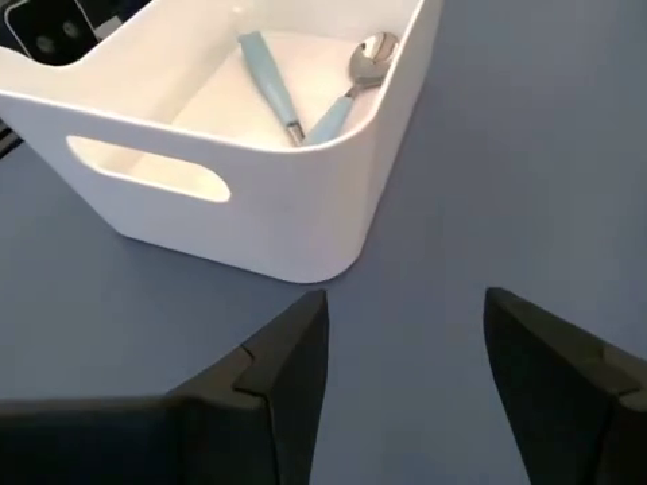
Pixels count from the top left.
Query: what is distance of point (72, 345) to the camera
A) 17.9 centimeters
B) 45.6 centimeters
C) 72.7 centimeters
D) 28.6 centimeters
Result: A) 17.9 centimeters
Query: what is distance of point (19, 105) to the camera
A) 7.5 centimeters
B) 4.0 centimeters
C) 2.2 centimeters
D) 13.9 centimeters
Result: D) 13.9 centimeters
Query: what is distance of point (212, 344) to the camera
A) 9.5 centimeters
B) 17.5 centimeters
Result: B) 17.5 centimeters
Query: what is distance of point (477, 139) to the camera
A) 12.4 centimeters
B) 23.4 centimeters
Result: B) 23.4 centimeters
Query: what is distance of point (356, 287) to the camera
A) 18.5 centimeters
B) 4.1 centimeters
C) 8.7 centimeters
Result: A) 18.5 centimeters
Query: what is distance of point (599, 392) to the camera
A) 5.8 centimeters
B) 3.1 centimeters
C) 1.7 centimeters
Result: A) 5.8 centimeters
Query: Please tell me the depth of point (395, 350) as seen from the camera.
A) 5.5 centimeters
B) 3.2 centimeters
C) 9.6 centimeters
D) 16.7 centimeters
Result: D) 16.7 centimeters
